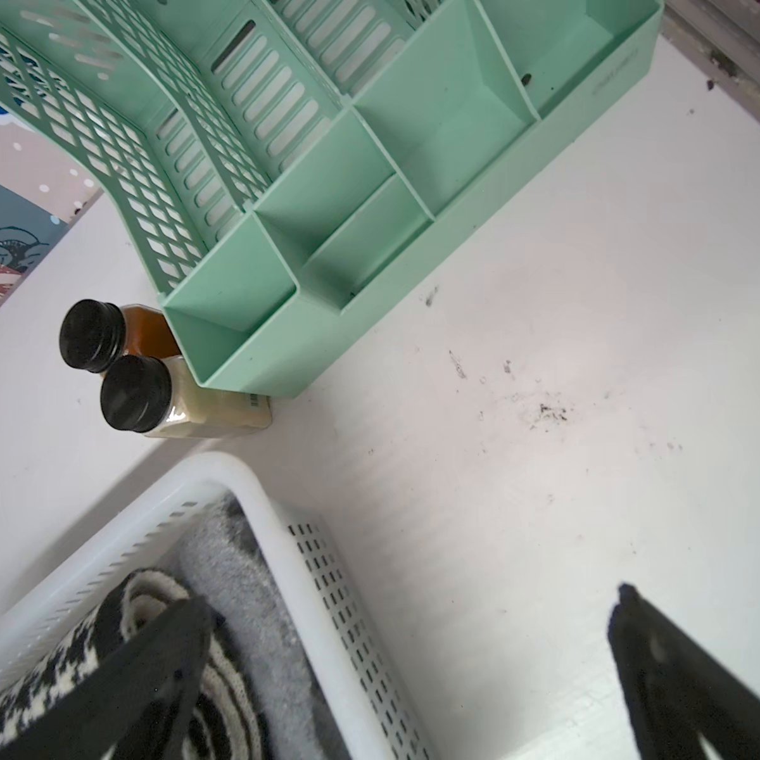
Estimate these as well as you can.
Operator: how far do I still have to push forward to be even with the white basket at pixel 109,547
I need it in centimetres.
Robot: About 11.1cm along the axis.
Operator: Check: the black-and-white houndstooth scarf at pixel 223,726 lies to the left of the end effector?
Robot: Yes
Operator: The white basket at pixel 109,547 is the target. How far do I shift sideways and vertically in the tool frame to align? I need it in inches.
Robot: It's 6.6in left and 3.9in down.
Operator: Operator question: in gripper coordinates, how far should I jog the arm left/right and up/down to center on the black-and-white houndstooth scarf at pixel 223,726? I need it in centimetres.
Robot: Shift 9.9cm left and 17.3cm down.
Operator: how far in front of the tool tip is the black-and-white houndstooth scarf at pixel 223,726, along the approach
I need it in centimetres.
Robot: I'd say 6.4cm.
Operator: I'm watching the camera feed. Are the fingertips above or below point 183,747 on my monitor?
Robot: In the shot, the fingertips are above point 183,747.
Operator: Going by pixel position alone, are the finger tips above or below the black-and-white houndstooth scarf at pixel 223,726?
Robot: The finger tips appear above the black-and-white houndstooth scarf at pixel 223,726 in the picture.
